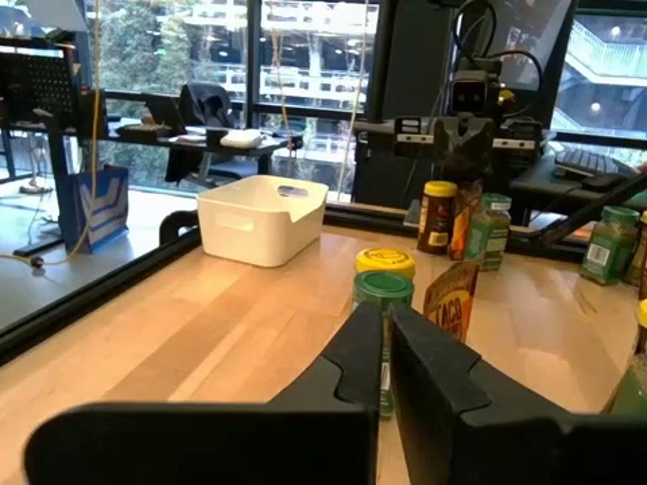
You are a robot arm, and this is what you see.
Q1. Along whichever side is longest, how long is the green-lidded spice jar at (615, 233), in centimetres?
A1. 11 centimetres

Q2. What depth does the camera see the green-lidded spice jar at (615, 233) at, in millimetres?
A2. 597 millimetres

